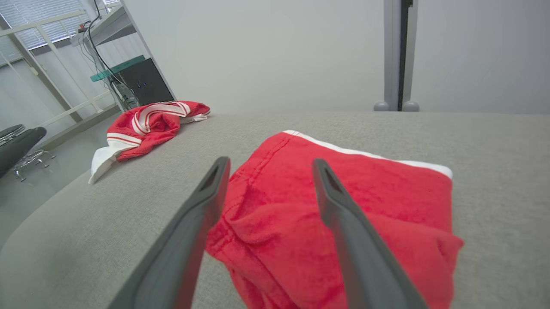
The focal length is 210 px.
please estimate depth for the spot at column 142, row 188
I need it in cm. around 32.3 cm
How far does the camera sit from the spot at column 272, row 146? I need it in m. around 0.202 m
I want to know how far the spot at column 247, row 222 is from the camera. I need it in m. around 0.129 m
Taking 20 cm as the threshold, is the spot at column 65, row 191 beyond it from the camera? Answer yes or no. yes
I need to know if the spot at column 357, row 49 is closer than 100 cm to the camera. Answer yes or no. yes
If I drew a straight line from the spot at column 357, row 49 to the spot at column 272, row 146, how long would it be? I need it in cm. around 47.3 cm
